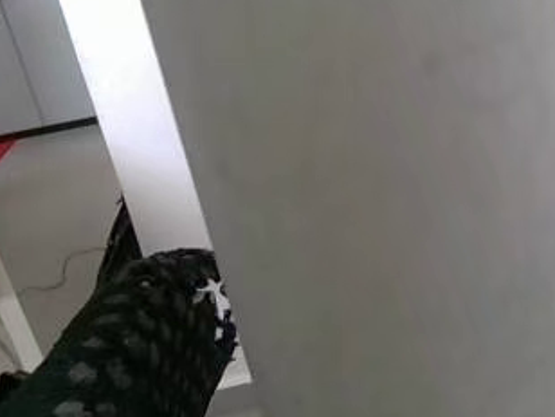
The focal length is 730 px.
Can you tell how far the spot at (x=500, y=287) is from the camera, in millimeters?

59mm

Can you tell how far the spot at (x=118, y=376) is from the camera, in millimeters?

74mm

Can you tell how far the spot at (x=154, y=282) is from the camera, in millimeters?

88mm

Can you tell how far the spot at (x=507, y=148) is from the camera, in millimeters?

54mm

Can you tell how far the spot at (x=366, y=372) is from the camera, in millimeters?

62mm

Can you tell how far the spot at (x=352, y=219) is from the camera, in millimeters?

57mm

